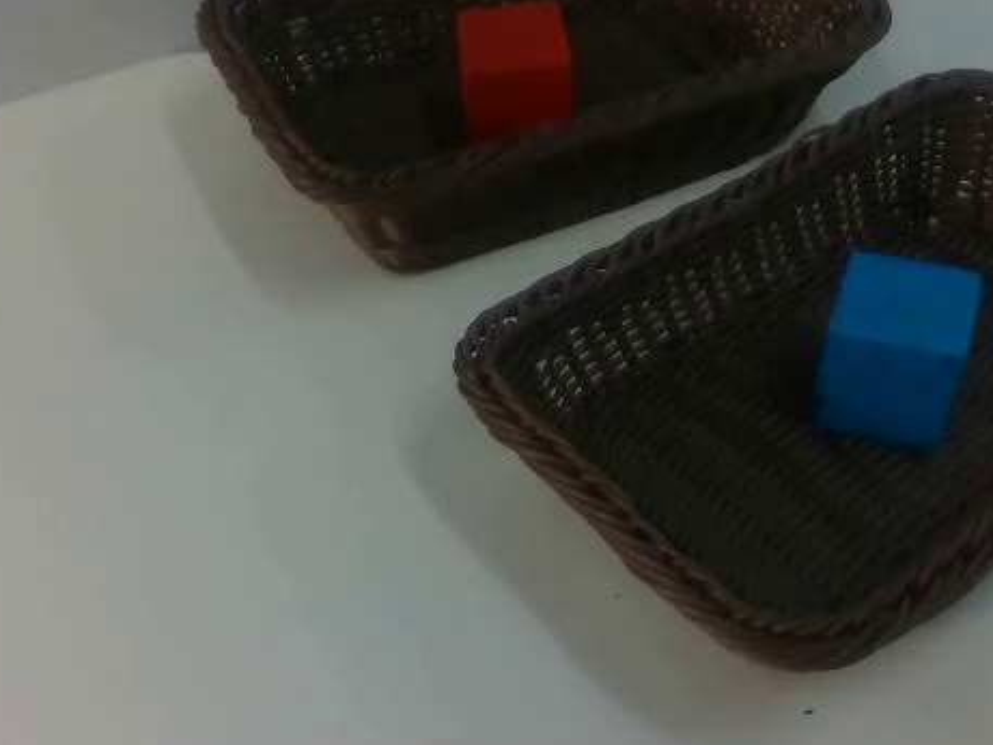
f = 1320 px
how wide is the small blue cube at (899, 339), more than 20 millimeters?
yes
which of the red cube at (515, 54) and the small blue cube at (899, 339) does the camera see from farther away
red cube
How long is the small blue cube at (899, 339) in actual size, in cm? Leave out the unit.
6.9
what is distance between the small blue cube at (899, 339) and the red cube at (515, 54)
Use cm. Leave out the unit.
23.2
